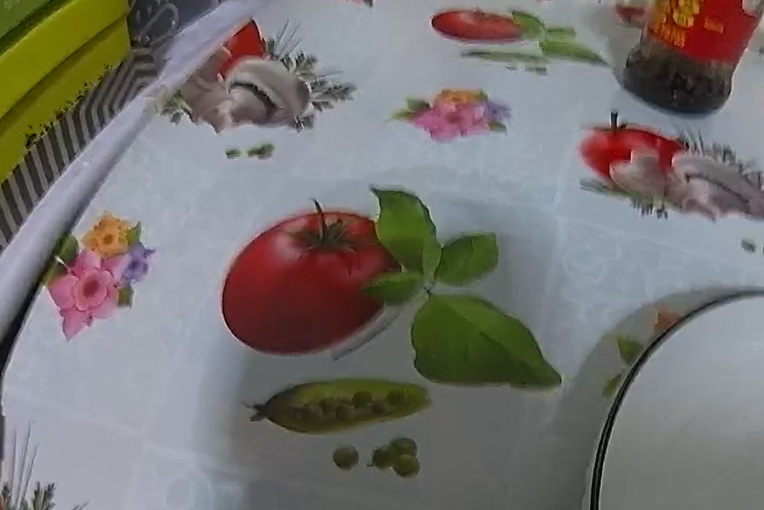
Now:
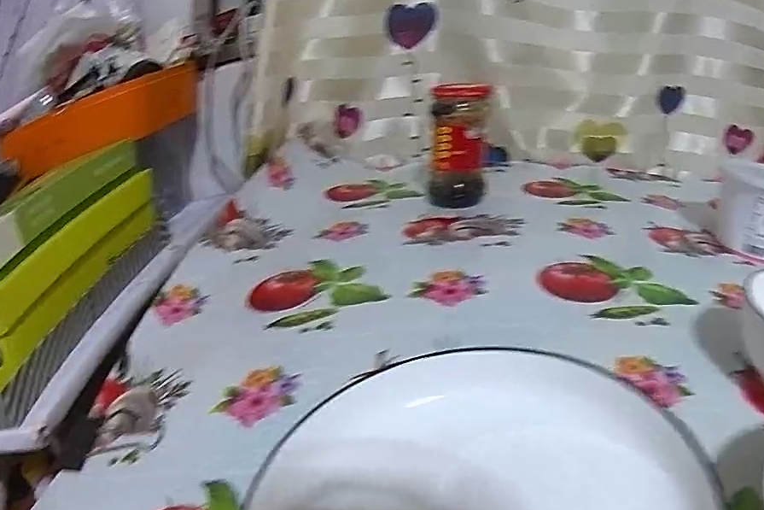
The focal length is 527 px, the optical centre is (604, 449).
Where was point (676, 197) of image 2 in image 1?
out of view
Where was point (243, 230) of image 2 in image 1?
[262, 80]
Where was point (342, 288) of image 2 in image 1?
[443, 305]
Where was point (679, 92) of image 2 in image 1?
out of view
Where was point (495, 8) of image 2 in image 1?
out of view
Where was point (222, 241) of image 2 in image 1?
[213, 105]
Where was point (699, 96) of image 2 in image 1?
out of view
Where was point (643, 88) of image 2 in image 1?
out of view
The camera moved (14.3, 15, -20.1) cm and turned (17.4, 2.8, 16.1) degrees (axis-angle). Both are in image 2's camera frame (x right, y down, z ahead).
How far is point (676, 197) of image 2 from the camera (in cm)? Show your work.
Match in image 1: out of view, so can't triangulate
Depth ≈ 63.9 cm
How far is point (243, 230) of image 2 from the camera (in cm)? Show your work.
Match in image 1: (262, 80)
Lens distortion: too large to triangulate
Depth ≈ 41.3 cm
